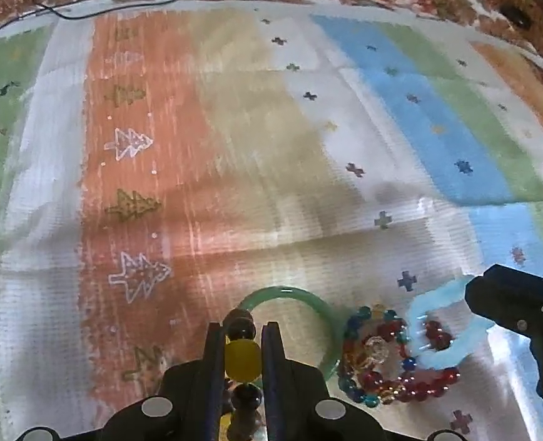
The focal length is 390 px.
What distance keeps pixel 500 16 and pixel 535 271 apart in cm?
77.9

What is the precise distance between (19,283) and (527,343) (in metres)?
0.399

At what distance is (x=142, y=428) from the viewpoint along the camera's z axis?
6.4cm

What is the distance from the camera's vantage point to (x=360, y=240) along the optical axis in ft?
0.956

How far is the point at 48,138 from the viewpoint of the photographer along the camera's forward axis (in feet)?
0.993

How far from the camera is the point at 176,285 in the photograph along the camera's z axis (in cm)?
24.6

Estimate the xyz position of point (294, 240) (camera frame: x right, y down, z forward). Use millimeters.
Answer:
(17, 14, 282)

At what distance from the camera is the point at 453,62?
1.795 ft

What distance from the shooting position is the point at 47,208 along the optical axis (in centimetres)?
26.0

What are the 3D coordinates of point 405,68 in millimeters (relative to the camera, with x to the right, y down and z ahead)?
(189, -213, 486)

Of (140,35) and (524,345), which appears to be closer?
(524,345)

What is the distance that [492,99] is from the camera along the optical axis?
499mm

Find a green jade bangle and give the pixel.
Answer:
[331, 323]

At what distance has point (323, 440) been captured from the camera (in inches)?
2.71

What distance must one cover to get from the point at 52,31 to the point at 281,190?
0.394m

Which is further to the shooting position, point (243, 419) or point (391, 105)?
point (391, 105)

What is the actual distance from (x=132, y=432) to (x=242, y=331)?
5.8 cm

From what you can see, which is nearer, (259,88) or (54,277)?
(54,277)

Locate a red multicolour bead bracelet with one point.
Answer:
[392,368]

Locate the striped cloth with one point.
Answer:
(173,143)
